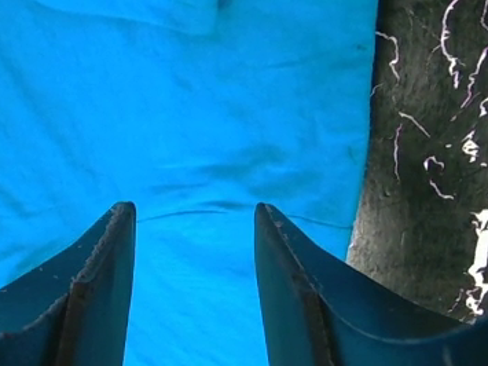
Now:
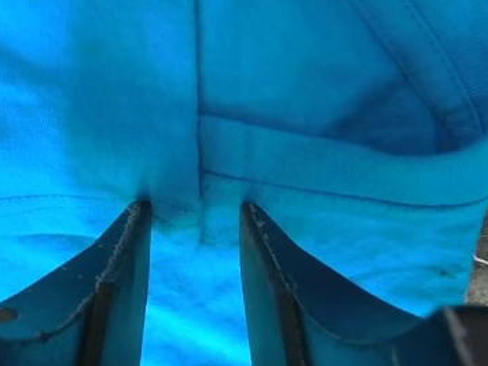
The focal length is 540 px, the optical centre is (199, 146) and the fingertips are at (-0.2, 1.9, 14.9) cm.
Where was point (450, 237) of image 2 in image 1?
[360, 15]
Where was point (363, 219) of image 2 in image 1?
[309, 7]
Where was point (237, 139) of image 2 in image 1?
out of view
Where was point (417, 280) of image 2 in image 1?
[343, 55]
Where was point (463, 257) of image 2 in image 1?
[369, 32]
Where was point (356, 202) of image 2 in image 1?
out of view
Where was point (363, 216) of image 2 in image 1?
[309, 4]
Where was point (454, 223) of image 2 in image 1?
[361, 2]
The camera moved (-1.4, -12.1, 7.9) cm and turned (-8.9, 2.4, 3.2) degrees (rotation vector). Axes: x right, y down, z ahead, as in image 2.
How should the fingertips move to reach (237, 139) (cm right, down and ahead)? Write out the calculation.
In image 1: out of view, so can't triangulate
Depth ~ 13.8 cm
Right of the camera = (x - centre x) * depth / focal length = (237 - 199) * 13.8 / 540 = 1.0 cm
Down from the camera = (y - centre y) * depth / focal length = (139 - 146) * 13.8 / 540 = -0.2 cm
Offset = (right, down, depth) - fingertips = (1.0, -0.2, 13.8) - (-0.2, 1.9, 14.9) = (1.2, -2.1, -1.1) cm
Is that point where the fingertips would close? no
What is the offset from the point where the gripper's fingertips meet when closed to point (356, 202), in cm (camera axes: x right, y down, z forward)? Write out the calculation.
In image 1: out of view, so can't triangulate
Depth ~ 13.5 cm
Right of the camera = (x - centre x) * depth / focal length = (356 - 199) * 13.5 / 540 = 3.9 cm
Down from the camera = (y - centre y) * depth / focal length = (202 - 146) * 13.5 / 540 = 1.4 cm
Offset = (right, down, depth) - fingertips = (3.9, 1.4, 13.5) - (-0.2, 1.9, 14.9) = (4.1, -0.5, -1.4) cm
Is that point where the fingertips would close? maybe
